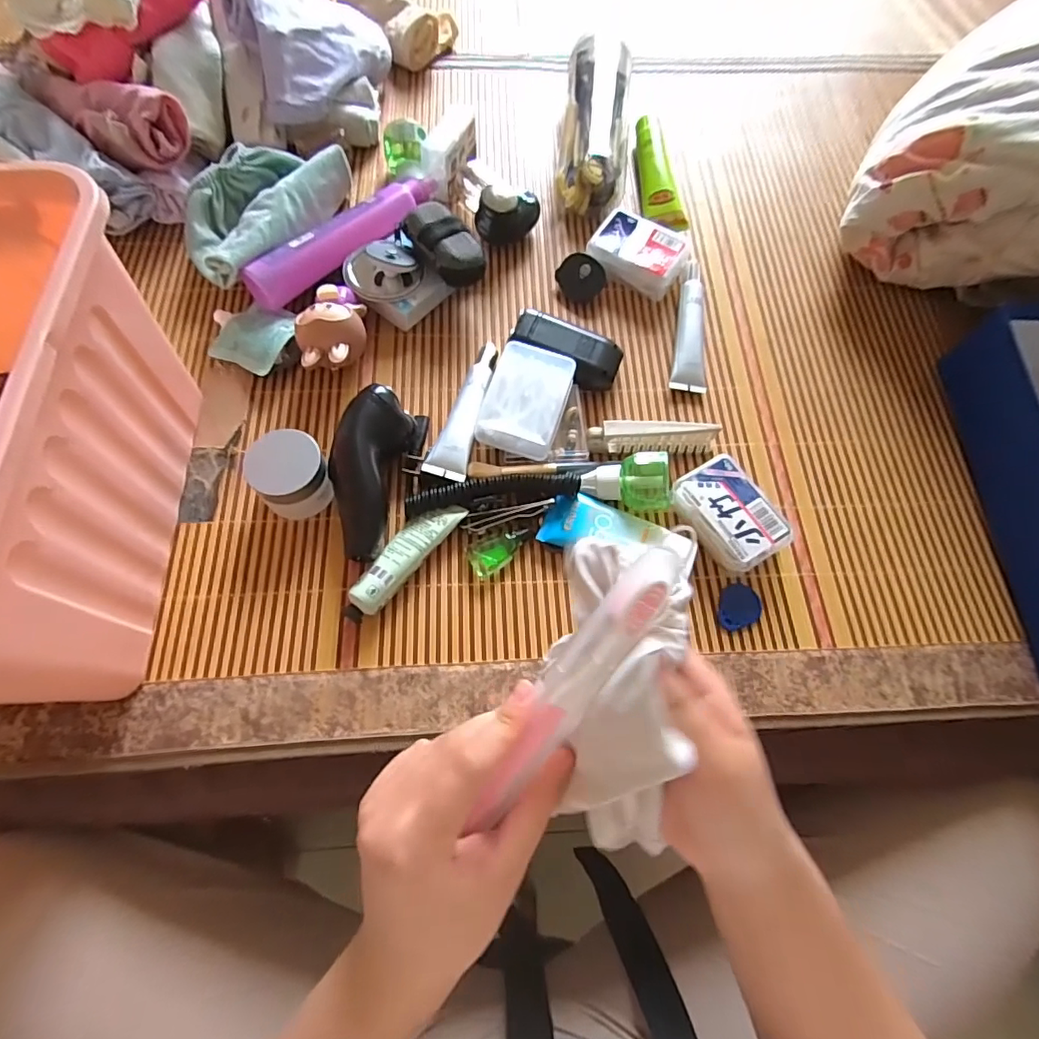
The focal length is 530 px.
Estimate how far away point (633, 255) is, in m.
0.502
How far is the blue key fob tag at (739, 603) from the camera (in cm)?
40.8
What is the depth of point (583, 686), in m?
0.241
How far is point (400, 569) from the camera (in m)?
0.371
